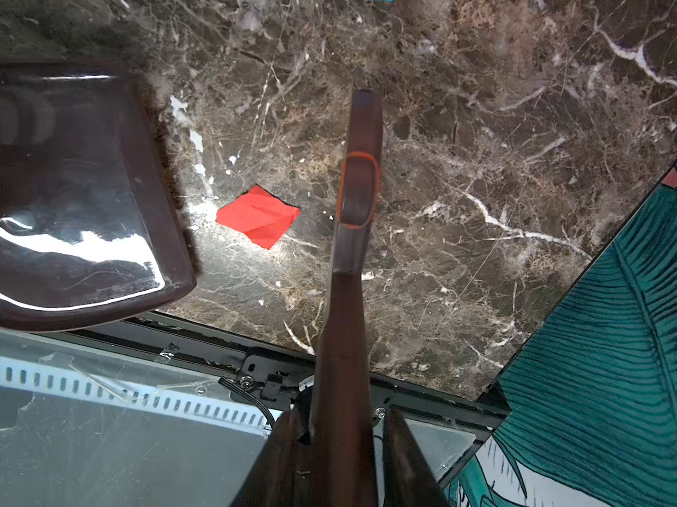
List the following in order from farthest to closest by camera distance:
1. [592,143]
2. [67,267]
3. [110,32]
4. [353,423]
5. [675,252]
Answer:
[675,252], [592,143], [67,267], [110,32], [353,423]

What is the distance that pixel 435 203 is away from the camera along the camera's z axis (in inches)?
11.04

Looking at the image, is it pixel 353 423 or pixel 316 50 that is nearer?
pixel 353 423

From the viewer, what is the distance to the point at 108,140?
8.25 inches

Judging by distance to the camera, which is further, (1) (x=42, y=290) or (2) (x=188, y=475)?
(2) (x=188, y=475)

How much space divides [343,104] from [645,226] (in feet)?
1.393

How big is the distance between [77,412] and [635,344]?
0.639 metres

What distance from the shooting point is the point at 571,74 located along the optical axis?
254mm

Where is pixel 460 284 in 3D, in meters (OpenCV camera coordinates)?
(0.138, 0.033, 0.323)

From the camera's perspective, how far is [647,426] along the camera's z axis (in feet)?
0.995

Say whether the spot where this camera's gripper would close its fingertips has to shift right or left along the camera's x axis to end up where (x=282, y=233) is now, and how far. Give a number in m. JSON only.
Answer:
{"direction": "left", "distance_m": 0.051}

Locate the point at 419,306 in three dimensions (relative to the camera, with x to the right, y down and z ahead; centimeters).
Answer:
(9.3, 5.8, 32.7)

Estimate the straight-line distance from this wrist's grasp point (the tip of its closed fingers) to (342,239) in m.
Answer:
0.072

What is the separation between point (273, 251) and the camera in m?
0.272

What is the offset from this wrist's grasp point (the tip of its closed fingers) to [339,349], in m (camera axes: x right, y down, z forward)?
(0.002, -0.021, 0.010)

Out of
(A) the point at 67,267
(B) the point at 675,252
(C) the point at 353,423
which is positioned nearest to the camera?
(C) the point at 353,423

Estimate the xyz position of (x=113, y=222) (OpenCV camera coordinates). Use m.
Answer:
(-0.184, -0.024, 0.233)

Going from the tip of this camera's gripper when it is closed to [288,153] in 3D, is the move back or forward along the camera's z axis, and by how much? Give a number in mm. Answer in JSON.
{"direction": "forward", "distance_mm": 148}

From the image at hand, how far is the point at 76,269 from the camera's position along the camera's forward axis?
9.55 inches

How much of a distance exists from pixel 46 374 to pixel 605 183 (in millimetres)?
601

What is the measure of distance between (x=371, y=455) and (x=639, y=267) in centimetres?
46.7

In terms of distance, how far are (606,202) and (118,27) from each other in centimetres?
46.2

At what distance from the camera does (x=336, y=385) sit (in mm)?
90

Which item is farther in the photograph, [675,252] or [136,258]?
[675,252]

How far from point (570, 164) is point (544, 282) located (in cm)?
12.9

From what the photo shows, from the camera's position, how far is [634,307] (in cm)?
34.9

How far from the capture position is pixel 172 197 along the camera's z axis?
0.238 metres
